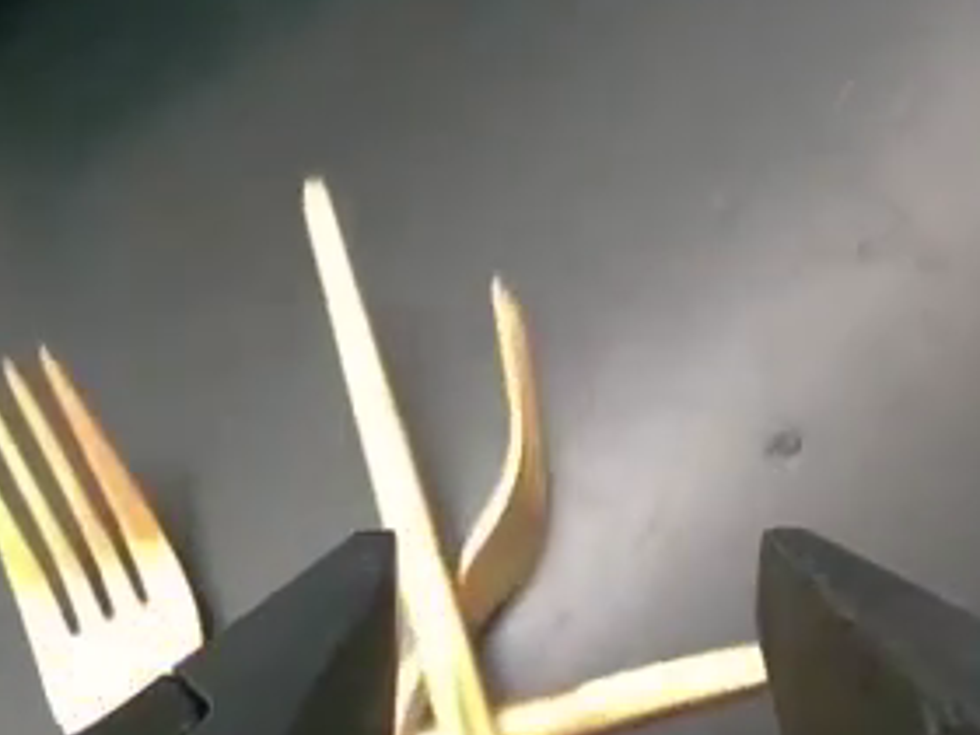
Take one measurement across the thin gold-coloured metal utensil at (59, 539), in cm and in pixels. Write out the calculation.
Real size ≈ 2.7 cm
Edge pixels: (2, 562), (149, 505)
Apparent size = sqrt((149 - 2)^2 + (562 - 505)^2) = 158 px
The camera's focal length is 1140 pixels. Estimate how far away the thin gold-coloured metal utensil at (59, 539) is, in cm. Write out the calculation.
Distance = focal length * real size / apparent size = 1140 * 2.7 / 158 = 19.5 cm
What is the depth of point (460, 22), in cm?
22.2
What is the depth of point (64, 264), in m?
0.22
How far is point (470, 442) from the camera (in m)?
0.19
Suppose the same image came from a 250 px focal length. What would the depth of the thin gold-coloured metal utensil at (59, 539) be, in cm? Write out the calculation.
Distance = focal length * real size / apparent size = 250 * 2.7 / 158 = 4.3 cm
